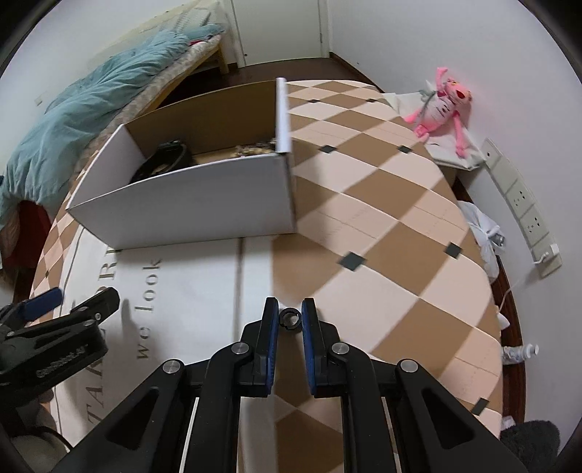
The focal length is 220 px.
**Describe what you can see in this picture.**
A black gripper is holding a small object over a table with a checked covering, with an open white box on the table and a bed and a pink toy in the background.

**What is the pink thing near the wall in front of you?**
A plush toy

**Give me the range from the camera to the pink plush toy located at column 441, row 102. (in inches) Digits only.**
19.2

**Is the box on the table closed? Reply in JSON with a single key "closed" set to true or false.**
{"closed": false}

